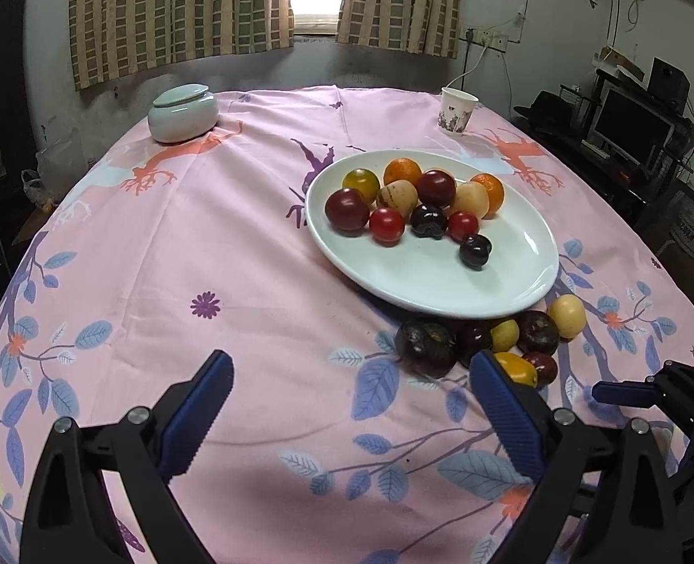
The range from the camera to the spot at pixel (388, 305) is 234 millimetres.
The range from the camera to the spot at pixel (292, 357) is 203 millimetres.
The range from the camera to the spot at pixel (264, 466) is 149 millimetres.
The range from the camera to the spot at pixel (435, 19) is 748 millimetres.
